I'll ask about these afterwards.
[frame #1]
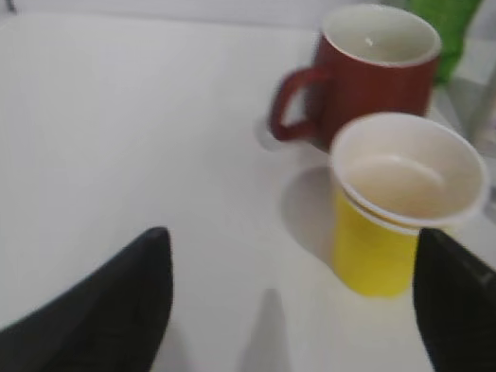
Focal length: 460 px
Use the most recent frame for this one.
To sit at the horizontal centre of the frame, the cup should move left.
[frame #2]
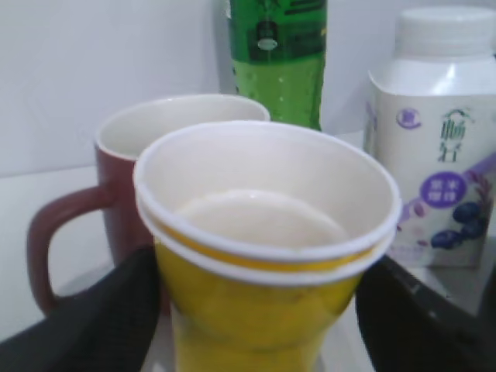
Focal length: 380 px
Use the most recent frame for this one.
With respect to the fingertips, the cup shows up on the left side of the frame.
